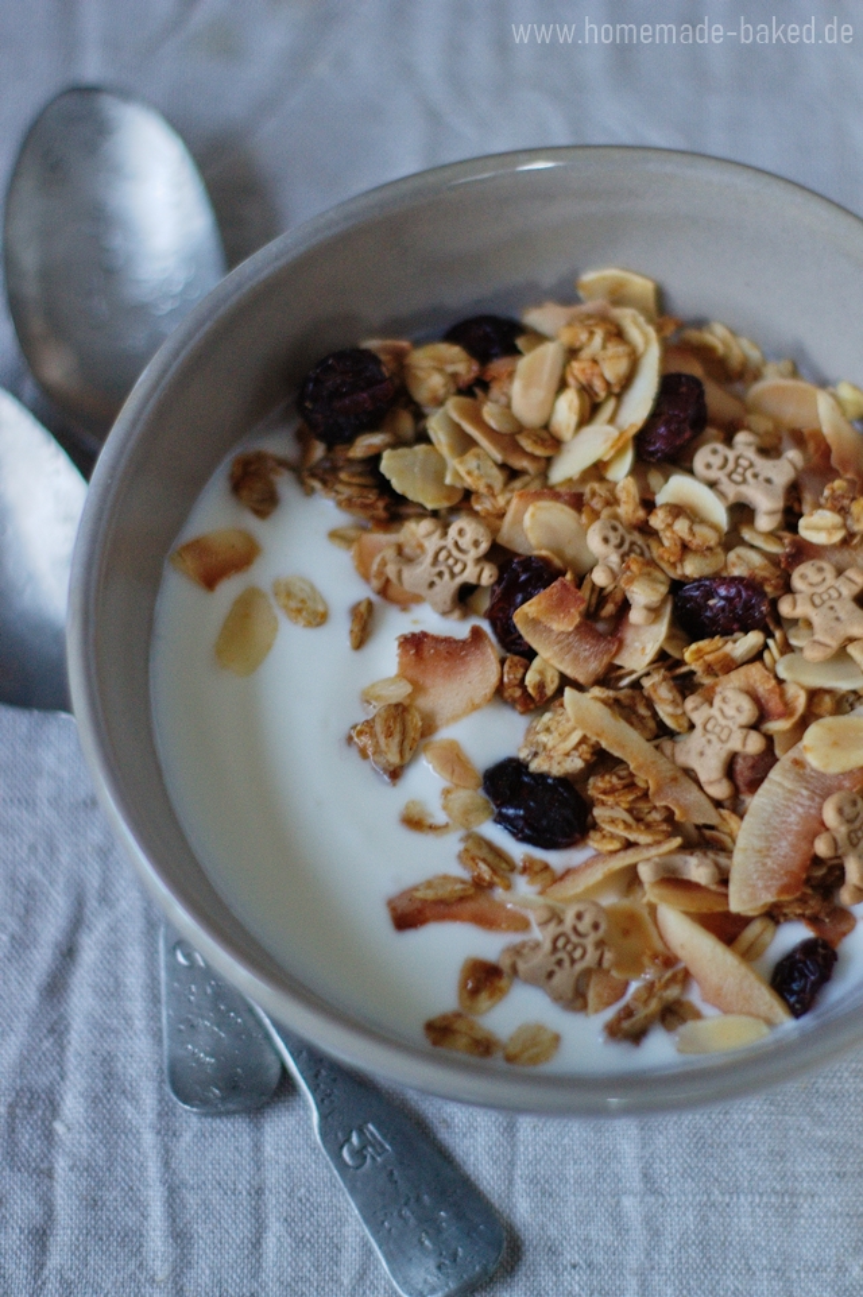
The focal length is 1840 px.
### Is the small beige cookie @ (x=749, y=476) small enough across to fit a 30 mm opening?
Yes.

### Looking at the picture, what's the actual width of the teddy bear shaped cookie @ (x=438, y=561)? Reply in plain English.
Something like 14 mm.

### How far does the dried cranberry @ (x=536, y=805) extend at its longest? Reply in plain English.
I'd put the dried cranberry @ (x=536, y=805) at 16 mm.

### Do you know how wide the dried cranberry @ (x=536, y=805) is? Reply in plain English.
I'd put it at 10 mm.

